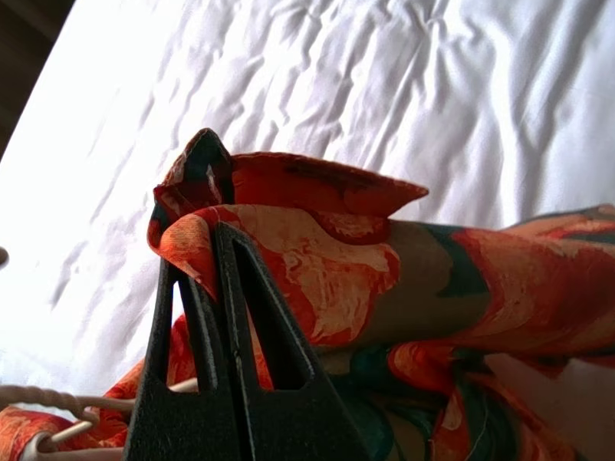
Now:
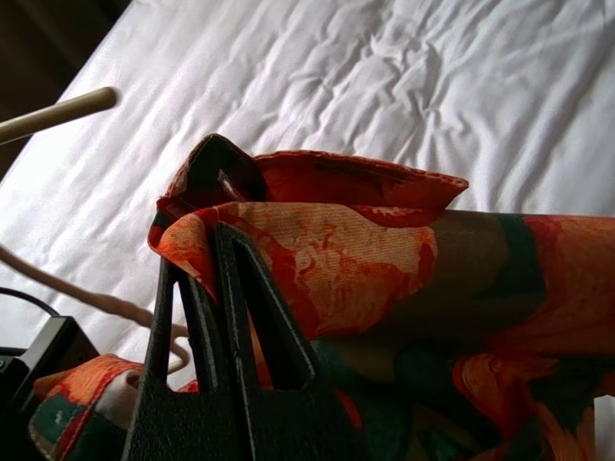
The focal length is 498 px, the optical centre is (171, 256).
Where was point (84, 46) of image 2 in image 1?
[62, 18]
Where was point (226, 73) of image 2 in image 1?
[202, 21]
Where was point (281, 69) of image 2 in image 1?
[261, 5]
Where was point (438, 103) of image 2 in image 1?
[441, 10]
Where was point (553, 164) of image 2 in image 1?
[586, 58]
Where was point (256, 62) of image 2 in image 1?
[233, 2]
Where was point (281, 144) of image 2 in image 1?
[270, 92]
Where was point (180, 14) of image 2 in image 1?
out of view
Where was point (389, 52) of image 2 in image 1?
out of view
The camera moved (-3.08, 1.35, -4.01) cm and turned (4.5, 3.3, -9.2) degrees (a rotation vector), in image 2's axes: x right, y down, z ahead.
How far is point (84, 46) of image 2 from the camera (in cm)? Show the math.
Same point in image 1: (62, 18)
Lens distortion: small
With the camera's turn undone = (62, 18) rotated by (-4.5, -3.3, 9.2) degrees = (72, 46)
Shift in x = 72 - 84 = -12 px
Pixels from centre = 72 - 171 = -99 px
Depth = (focal length * move right - pixels from centre * move ahead) / shift = (498 * (-3.08) - (-99) * (-4.01)) / (-12) = (-1533.84 - 396.99) / (-12) = -1930.83 / (-12) = 160.9 cm
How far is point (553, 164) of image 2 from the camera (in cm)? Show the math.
Same point in image 1: (586, 58)
Lens distortion: too large to triangulate
Depth by eye ≈ 48.3 cm
